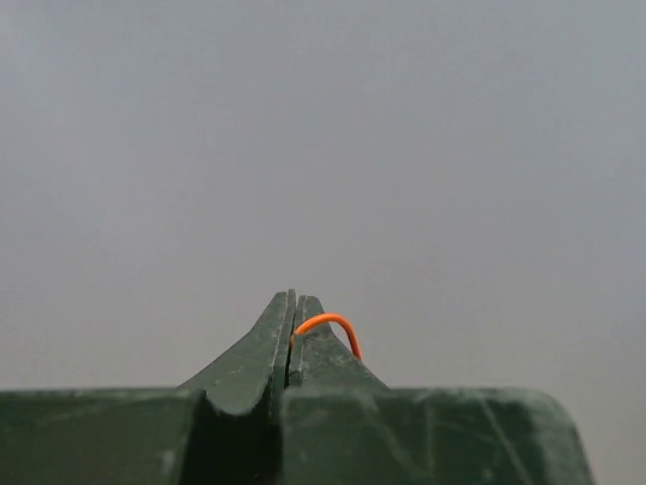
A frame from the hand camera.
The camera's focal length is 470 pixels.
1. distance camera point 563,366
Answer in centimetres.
The camera is 73.1 centimetres from point 563,366.
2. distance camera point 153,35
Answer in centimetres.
The camera is 56.9 centimetres from point 153,35.
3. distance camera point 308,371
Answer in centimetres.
The camera is 8.5 centimetres from point 308,371.
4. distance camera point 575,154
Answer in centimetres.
The camera is 66.6 centimetres from point 575,154.
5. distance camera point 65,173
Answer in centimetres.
The camera is 58.6 centimetres from point 65,173.
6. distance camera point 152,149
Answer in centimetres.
The camera is 59.3 centimetres from point 152,149.
